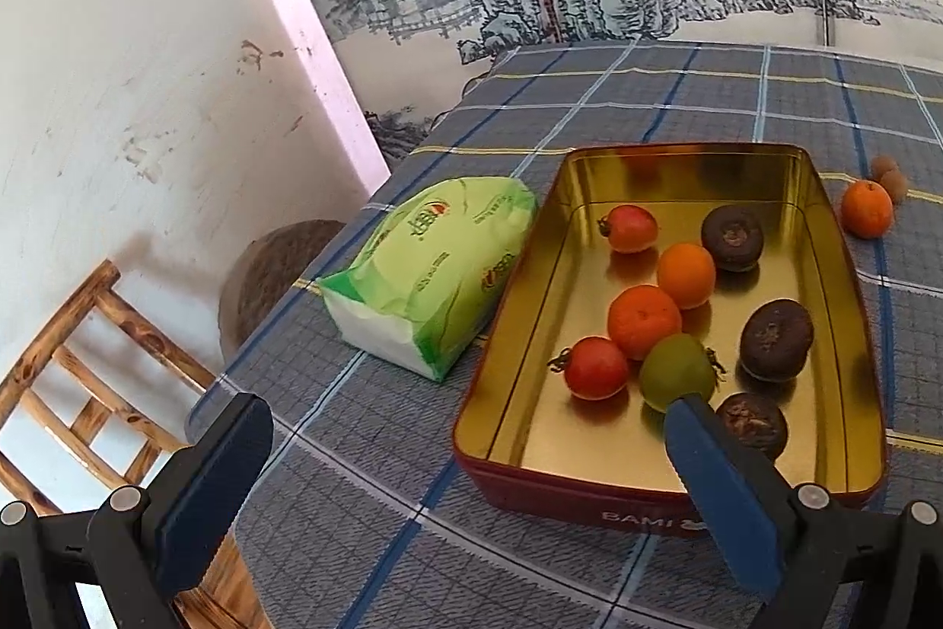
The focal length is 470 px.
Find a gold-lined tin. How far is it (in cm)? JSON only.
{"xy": [843, 323], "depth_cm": 17.5}
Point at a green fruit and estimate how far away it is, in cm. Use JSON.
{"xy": [676, 371], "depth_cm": 18.9}
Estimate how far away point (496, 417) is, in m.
0.21
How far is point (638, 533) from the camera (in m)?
0.17
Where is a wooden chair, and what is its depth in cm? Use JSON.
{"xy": [83, 407], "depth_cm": 50.5}
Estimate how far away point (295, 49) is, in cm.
95.1
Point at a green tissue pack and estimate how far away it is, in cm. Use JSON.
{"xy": [434, 270], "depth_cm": 26.1}
